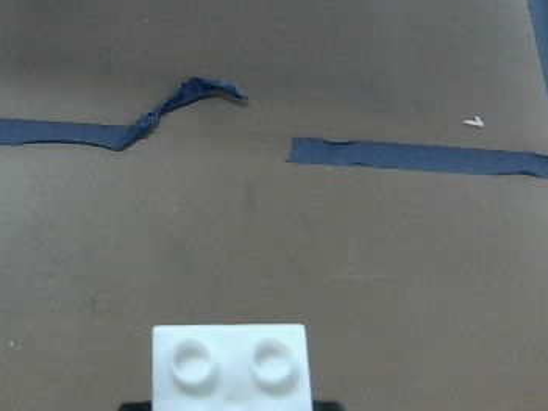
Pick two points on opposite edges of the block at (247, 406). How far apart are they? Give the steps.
Real span: about 3.1 cm
Edge pixels: (154, 408), (312, 405)
Span in the image = sqrt((312 - 154)^2 + (408 - 405)^2) = 158 px
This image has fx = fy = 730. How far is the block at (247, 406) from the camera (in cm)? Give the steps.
Distance from the camera = focal length * real span / span in the image = 730 * 3.1 / 158 = 14.3 cm
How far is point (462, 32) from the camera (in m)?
0.280
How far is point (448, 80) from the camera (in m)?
0.270
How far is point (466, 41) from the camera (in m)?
0.278
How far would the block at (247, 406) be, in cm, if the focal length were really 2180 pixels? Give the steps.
Distance from the camera = focal length * real span / span in the image = 2180 * 3.1 / 158 = 42.8 cm
